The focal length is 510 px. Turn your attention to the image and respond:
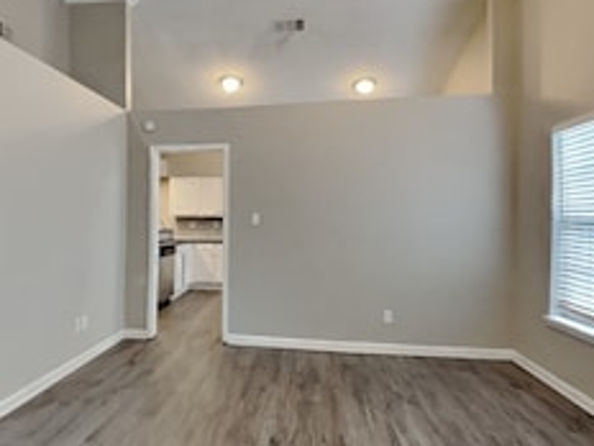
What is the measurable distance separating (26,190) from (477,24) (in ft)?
16.9

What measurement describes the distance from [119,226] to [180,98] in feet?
8.42

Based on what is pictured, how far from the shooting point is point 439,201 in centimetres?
499

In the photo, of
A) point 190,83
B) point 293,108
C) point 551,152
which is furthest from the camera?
point 190,83

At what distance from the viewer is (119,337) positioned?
5.13m

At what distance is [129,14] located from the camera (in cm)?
534

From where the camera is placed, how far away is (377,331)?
508 centimetres

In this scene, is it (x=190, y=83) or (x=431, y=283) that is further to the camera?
(x=190, y=83)

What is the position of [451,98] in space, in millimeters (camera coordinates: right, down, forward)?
(1352, -1156, 4973)

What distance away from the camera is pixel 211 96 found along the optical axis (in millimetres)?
6969

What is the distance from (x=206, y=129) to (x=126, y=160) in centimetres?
91

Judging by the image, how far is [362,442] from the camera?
121 inches

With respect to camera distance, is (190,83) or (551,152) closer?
(551,152)

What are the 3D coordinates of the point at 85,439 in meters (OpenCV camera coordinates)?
(-1.27, 1.26, 2.85)

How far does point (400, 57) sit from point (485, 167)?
2199 mm

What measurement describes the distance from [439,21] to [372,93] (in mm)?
1369

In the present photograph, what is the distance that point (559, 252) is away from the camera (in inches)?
171

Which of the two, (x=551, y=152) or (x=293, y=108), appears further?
(x=293, y=108)

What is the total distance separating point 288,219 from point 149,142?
166 centimetres

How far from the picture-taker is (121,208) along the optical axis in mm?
5141

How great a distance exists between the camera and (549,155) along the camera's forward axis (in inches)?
173

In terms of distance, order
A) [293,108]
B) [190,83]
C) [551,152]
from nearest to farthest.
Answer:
[551,152], [293,108], [190,83]

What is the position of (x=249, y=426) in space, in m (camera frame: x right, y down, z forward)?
(-0.35, 1.27, 3.18)
